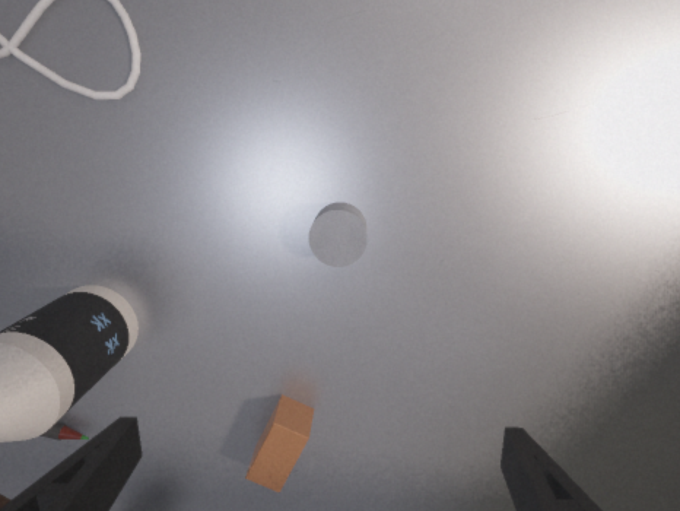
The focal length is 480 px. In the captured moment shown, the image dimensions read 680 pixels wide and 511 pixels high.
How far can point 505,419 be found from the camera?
376 millimetres

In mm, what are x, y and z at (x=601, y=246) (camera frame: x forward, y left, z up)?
(335, -185, 7)

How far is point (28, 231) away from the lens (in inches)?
13.91

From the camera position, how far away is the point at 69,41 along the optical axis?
1.040 feet

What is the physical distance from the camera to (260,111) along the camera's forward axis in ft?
1.059

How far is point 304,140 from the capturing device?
32.6cm

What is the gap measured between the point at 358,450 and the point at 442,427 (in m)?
0.071

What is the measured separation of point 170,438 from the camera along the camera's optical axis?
1.296 feet

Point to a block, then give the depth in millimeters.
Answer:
(280, 444), 347 millimeters

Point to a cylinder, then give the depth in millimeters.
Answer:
(339, 235), 310 millimeters

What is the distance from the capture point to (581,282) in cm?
34.3

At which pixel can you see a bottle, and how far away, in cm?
(26, 375), 26.3 cm

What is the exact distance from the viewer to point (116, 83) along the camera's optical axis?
0.323m

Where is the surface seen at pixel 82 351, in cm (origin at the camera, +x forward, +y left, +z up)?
(30.0, 16.0, -5.9)

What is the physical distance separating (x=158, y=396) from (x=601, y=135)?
37.9cm

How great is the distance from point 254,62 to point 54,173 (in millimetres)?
163
